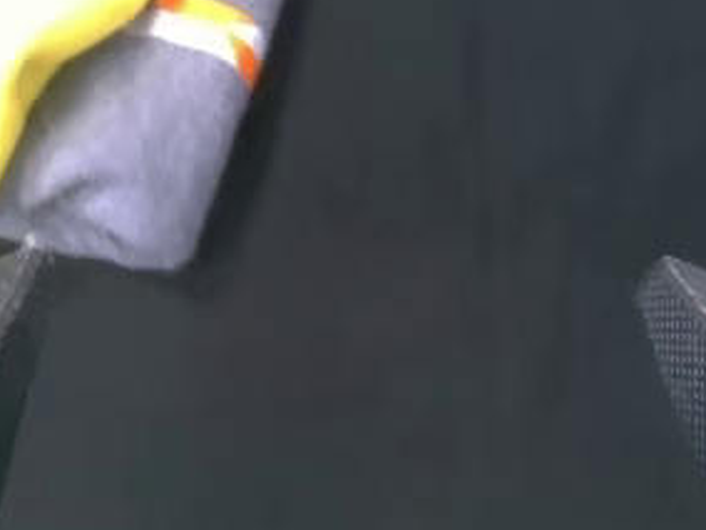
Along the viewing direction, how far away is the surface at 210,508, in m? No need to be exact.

In this image, the depth of the surface at 210,508 is roughly 0.37m.

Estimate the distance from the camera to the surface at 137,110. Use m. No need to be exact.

The estimated depth of the surface at 137,110 from the camera is 0.39m.

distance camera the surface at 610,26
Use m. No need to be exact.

The distance between the lens and the surface at 610,26 is 0.47m.

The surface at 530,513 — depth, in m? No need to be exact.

In this image, the depth of the surface at 530,513 is roughly 0.37m.

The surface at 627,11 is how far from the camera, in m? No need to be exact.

From the look of it, the surface at 627,11 is 0.47m from the camera.

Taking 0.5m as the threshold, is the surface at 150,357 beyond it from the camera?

no

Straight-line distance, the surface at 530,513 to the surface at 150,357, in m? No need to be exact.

In the real scene, the surface at 530,513 and the surface at 150,357 are separated by 0.20m, point to point.

